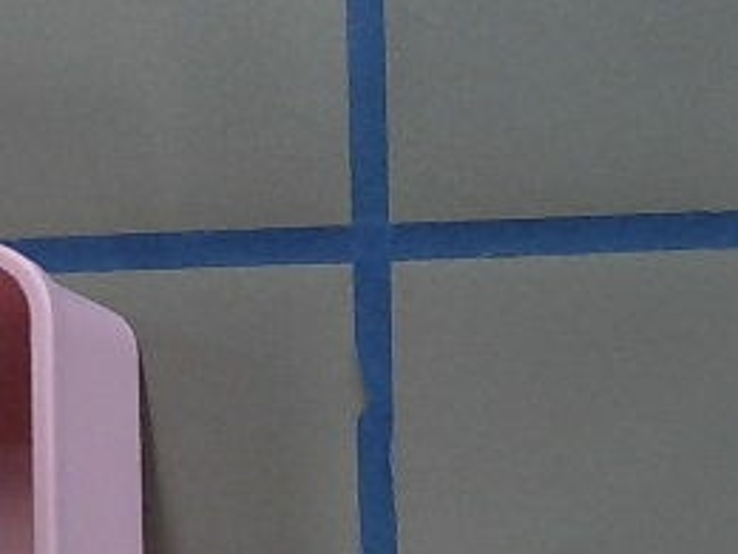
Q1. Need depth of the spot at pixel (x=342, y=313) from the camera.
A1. 35.3 centimetres

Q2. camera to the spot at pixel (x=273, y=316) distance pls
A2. 35.5 centimetres

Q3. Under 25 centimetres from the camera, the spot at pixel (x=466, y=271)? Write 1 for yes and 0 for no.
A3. 0

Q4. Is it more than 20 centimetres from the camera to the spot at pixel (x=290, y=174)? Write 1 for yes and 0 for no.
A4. 1

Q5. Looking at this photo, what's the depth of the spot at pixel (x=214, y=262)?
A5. 35.7 centimetres

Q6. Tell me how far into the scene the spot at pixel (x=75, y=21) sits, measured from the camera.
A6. 36.3 centimetres

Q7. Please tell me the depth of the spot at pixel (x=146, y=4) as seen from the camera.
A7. 36.1 centimetres

